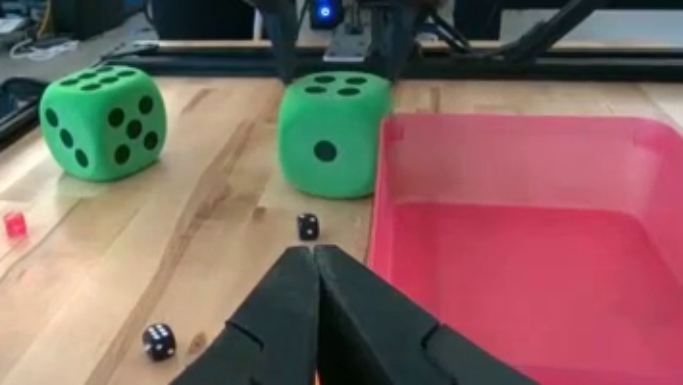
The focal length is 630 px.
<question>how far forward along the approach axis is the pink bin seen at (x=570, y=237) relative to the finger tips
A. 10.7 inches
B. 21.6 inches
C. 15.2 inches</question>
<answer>A.</answer>
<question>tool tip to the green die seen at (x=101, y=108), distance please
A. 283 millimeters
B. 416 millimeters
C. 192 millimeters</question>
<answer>B.</answer>
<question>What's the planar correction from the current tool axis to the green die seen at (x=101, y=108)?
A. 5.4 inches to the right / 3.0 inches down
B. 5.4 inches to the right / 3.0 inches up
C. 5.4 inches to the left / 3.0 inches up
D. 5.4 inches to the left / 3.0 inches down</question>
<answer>D.</answer>
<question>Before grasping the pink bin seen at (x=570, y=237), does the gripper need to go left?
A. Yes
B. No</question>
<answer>B.</answer>
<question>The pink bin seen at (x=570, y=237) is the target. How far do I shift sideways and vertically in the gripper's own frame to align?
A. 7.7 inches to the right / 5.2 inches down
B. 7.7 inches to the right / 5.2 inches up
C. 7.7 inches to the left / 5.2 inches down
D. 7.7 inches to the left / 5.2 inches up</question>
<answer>A.</answer>
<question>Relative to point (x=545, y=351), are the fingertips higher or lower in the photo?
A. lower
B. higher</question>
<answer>B.</answer>
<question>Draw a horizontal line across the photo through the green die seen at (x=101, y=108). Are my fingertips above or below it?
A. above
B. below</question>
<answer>B.</answer>
